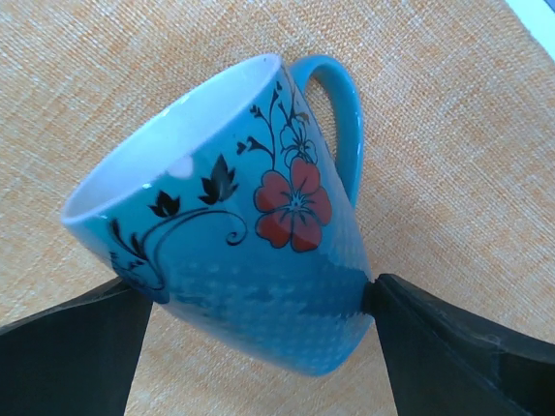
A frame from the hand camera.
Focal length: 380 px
<question>If this photo were printed on thin paper and viewed from the front, which side would the cloth @ (469, 210) be on, right or left?</question>
<answer>right</answer>
<question>I want a half-size crop that includes the part of the cloth @ (469, 210). Which half do I discard, left or right?</question>
<answer>left</answer>
